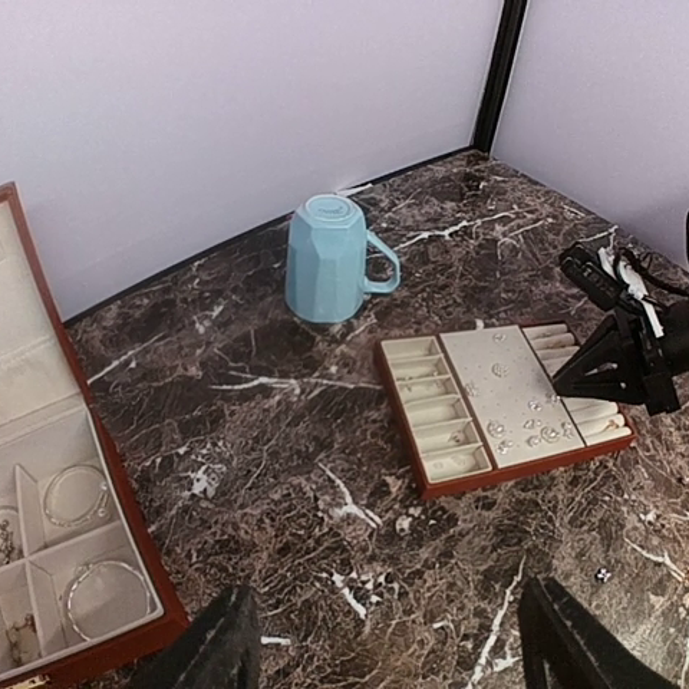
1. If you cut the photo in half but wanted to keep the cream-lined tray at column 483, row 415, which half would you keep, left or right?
right
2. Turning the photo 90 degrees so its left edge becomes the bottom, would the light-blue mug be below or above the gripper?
below
